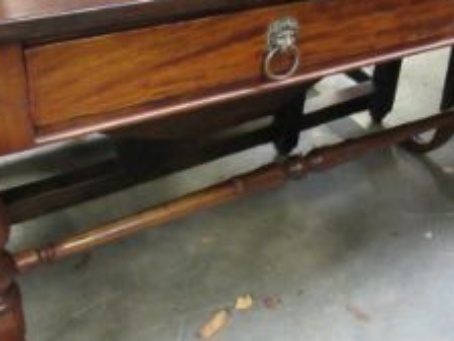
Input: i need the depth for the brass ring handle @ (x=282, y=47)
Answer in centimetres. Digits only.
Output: 111.8
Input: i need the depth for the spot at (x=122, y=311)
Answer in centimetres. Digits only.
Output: 168.7
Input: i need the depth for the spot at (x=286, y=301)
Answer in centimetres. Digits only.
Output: 174.0
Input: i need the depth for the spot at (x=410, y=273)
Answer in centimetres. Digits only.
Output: 183.3
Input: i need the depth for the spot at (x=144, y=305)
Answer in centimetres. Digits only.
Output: 170.6
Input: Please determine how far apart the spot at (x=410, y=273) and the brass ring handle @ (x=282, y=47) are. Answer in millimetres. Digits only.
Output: 838
